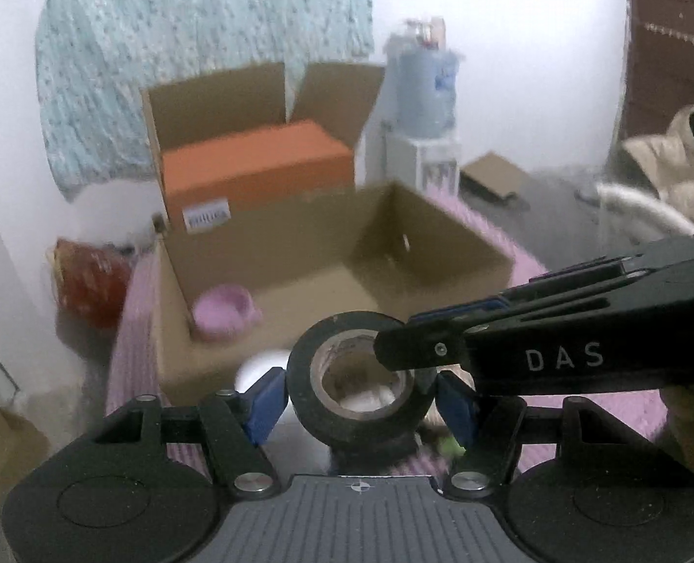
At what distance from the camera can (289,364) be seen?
0.490ft

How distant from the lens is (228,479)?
0.199 feet

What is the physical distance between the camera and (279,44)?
47.12 inches

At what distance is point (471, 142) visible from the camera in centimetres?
183.7

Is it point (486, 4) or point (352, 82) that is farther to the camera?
point (486, 4)

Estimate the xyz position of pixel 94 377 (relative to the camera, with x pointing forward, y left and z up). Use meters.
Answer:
(0.936, 0.803, -0.296)

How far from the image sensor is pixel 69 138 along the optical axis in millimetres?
1023

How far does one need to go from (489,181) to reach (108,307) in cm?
180.5

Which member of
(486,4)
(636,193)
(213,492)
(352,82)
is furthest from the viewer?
(486,4)

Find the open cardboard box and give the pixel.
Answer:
[458,241]

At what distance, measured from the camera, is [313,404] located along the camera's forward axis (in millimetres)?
140

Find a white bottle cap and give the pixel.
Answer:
[259,368]

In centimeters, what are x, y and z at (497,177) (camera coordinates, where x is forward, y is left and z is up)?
(180.2, -80.1, 56.5)

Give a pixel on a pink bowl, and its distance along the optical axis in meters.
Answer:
[224,310], 0.421 meters

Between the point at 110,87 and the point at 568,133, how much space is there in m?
2.697

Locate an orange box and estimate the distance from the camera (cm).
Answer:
(253, 169), 71.6 cm

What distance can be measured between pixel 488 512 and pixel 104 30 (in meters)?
1.536

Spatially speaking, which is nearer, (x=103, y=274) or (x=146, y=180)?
(x=103, y=274)

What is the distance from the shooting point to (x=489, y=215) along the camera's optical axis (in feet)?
5.448

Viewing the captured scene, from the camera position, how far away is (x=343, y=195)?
1.465 feet

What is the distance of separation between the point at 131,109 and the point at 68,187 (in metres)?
0.396
